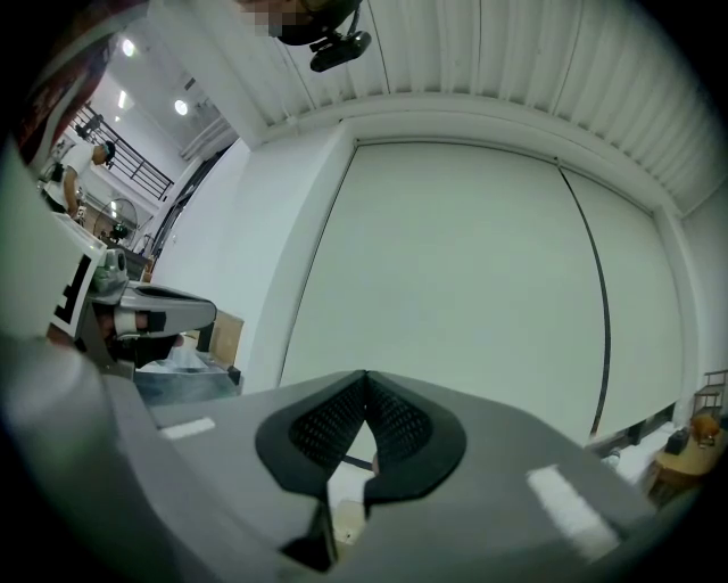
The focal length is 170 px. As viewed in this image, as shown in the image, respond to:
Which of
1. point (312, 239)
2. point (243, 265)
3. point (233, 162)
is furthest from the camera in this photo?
point (233, 162)

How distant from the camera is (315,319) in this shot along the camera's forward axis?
83.3 cm

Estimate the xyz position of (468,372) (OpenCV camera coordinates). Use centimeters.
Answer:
(41.1, 35.0, 60.0)

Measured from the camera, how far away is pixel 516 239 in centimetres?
70.5

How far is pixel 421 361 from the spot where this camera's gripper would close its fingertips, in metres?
0.65

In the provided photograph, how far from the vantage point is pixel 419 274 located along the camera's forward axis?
77.9 centimetres

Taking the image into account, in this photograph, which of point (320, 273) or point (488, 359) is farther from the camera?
point (320, 273)

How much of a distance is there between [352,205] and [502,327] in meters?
1.04

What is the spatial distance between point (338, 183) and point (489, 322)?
1.24 metres

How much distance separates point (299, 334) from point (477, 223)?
3.565 ft

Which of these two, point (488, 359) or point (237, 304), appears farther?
point (237, 304)

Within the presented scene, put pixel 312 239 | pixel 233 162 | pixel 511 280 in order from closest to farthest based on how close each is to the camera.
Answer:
pixel 511 280 < pixel 312 239 < pixel 233 162

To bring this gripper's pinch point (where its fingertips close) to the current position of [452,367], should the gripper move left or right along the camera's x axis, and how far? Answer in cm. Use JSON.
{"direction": "right", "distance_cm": 35.4}

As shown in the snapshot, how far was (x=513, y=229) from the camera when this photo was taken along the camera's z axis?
725 mm

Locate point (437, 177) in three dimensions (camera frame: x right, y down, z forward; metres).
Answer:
(0.446, -0.700, 0.940)

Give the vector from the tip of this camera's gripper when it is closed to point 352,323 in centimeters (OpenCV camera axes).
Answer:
(-6.3, 11.7, 67.6)

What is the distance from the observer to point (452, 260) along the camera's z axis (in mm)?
761

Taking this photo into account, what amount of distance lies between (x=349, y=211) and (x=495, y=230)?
2.733 ft

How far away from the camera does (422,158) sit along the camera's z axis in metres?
1.02

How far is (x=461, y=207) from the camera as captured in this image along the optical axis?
2.738ft

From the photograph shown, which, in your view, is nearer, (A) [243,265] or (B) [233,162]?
(A) [243,265]

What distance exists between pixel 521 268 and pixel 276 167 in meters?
1.71

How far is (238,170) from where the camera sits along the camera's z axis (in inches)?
52.67

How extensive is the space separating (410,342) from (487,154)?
142.2 centimetres

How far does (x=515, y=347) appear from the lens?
0.57m

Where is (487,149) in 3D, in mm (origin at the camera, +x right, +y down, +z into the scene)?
(916, -1048, 937)

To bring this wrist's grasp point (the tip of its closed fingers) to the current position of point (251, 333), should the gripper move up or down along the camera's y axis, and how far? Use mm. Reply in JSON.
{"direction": "down", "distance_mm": 144}
